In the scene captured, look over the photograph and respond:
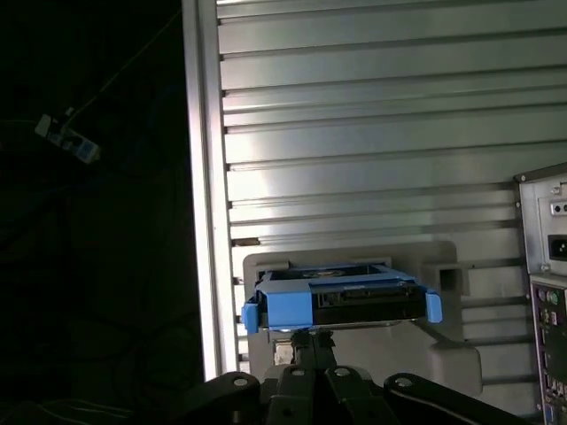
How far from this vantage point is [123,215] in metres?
1.193

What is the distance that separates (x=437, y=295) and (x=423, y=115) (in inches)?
9.17

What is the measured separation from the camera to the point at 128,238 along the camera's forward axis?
3.907 feet

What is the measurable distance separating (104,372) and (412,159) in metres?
1.255

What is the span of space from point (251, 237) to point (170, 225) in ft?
2.939

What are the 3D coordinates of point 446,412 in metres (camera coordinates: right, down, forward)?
(0.045, 0.053, 0.094)

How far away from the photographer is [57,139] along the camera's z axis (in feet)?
3.874

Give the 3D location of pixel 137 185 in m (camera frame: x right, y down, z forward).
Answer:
(-0.499, -0.108, 1.197)

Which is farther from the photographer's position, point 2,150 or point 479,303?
point 2,150

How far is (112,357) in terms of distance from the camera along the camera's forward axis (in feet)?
3.883

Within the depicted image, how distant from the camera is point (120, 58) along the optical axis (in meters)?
1.220

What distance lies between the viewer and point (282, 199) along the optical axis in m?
0.367

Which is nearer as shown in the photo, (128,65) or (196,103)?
(196,103)

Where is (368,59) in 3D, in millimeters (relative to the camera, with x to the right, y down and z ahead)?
(91, -167, 369)

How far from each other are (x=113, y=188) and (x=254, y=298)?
114.2 centimetres

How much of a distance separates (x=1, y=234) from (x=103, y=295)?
0.418m

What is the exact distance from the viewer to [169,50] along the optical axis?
122.4 cm

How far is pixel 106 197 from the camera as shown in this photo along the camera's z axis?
1195 millimetres

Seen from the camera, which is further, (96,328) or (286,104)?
(96,328)

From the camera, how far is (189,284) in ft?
3.888

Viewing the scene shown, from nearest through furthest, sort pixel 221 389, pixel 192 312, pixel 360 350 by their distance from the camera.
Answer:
1. pixel 221 389
2. pixel 360 350
3. pixel 192 312

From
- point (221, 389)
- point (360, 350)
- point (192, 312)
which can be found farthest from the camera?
point (192, 312)

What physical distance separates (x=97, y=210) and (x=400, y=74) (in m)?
1.129
